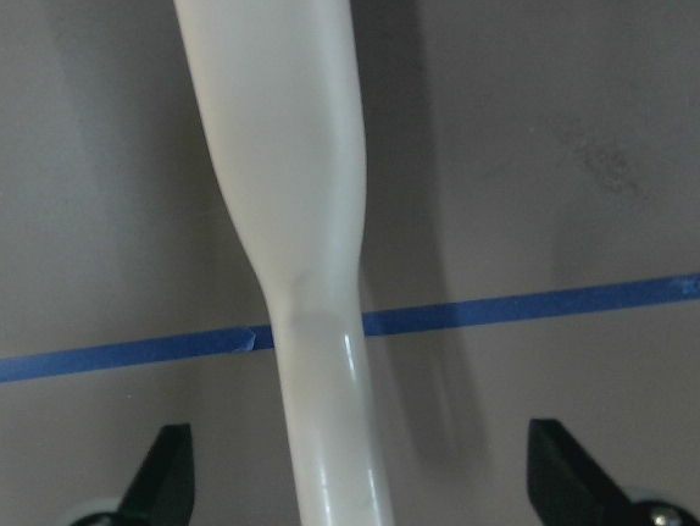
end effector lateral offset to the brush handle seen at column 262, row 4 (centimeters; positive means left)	2.3
